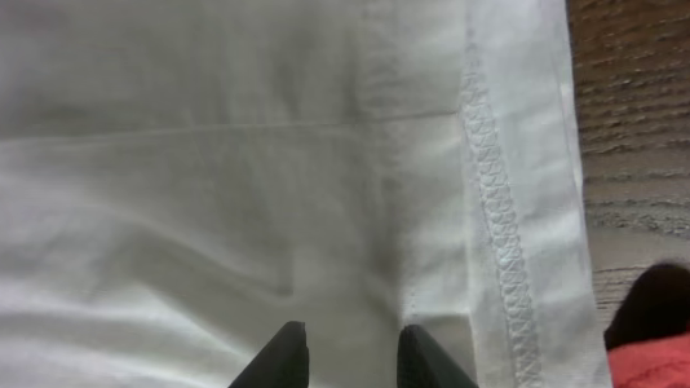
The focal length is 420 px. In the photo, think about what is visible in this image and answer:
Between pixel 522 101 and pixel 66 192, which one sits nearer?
pixel 522 101

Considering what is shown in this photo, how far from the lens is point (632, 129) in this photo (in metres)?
0.087

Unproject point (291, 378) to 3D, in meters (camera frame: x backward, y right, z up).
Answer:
(-0.075, -0.010, -0.033)

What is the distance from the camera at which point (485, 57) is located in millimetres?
88

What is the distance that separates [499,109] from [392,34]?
0.029 m

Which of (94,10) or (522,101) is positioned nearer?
(522,101)

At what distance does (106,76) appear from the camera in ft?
0.387

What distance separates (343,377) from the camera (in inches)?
4.90

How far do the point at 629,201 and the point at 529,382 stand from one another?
53 mm

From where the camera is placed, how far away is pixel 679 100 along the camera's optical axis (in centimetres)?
8.3

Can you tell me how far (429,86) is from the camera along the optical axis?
0.304 ft

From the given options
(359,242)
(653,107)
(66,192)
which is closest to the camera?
(653,107)

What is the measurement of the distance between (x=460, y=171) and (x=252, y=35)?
0.060 m

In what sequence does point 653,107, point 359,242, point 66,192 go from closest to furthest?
point 653,107 → point 359,242 → point 66,192

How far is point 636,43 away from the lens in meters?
0.082

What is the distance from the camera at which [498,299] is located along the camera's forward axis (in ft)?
0.337

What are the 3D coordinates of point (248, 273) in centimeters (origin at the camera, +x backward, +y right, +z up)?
(-12.2, -2.8, -2.3)

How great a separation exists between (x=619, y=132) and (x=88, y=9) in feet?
0.442

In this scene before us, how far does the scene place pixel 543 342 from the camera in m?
0.103

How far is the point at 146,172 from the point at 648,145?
128 mm

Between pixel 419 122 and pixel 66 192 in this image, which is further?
pixel 66 192

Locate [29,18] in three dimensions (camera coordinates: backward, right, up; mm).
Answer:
(-119, -90, 50)

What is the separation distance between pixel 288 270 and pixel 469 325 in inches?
1.98
